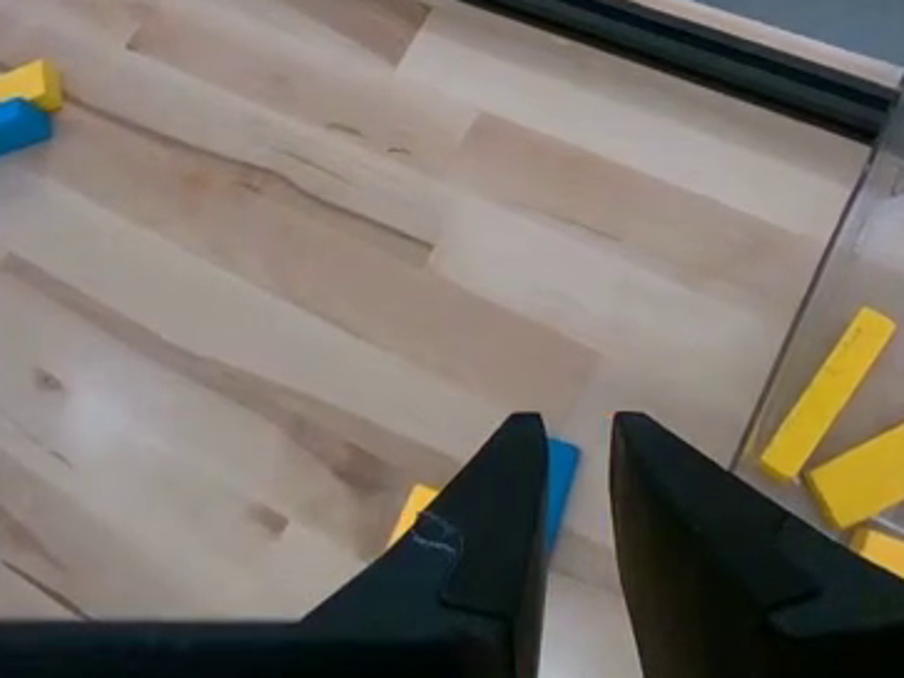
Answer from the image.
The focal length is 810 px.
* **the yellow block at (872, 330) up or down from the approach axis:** down
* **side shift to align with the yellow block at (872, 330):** 13.1 centimeters to the right
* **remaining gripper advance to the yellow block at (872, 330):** 20.4 centimeters
